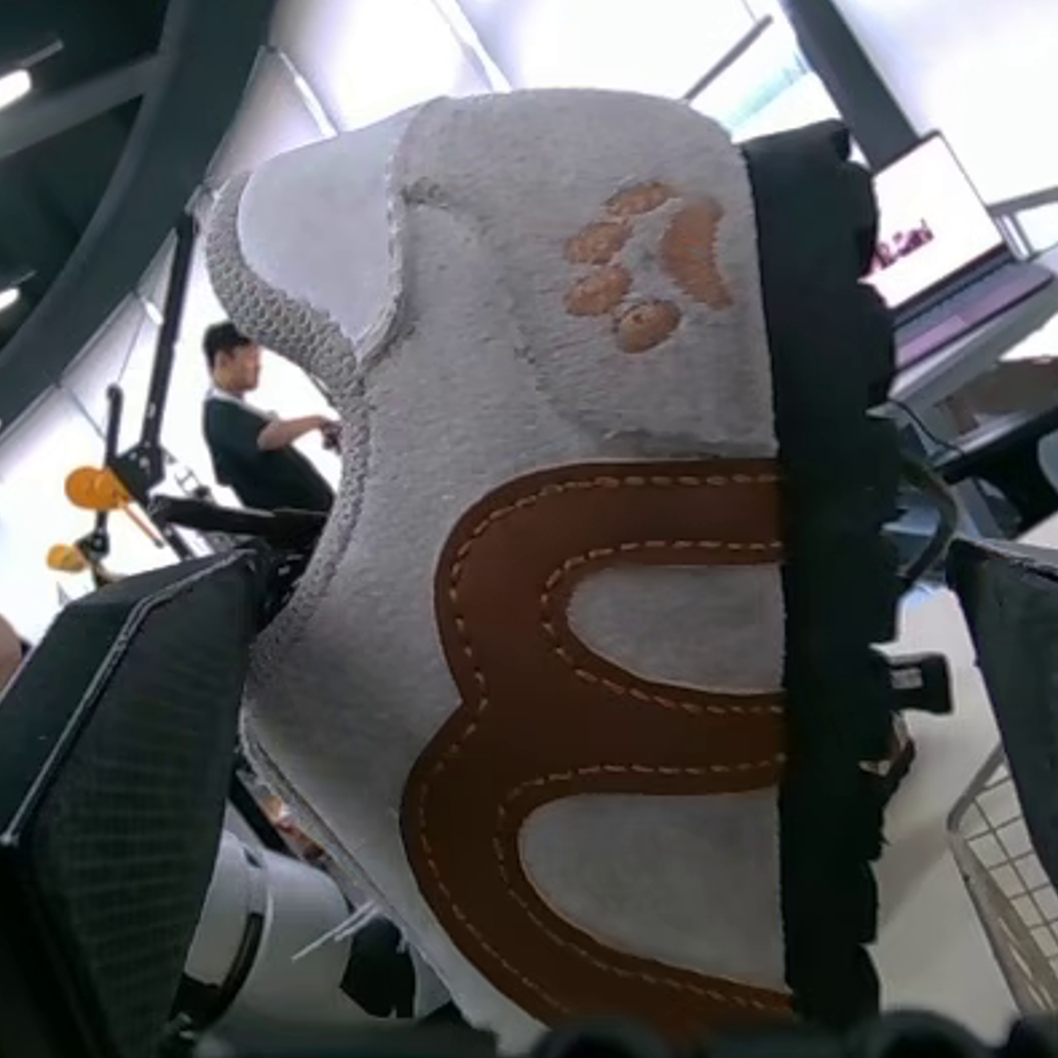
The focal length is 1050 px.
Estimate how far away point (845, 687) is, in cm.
10.2
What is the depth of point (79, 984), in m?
0.066
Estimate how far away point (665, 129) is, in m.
0.105
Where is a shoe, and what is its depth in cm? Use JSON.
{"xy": [574, 711], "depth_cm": 10.3}
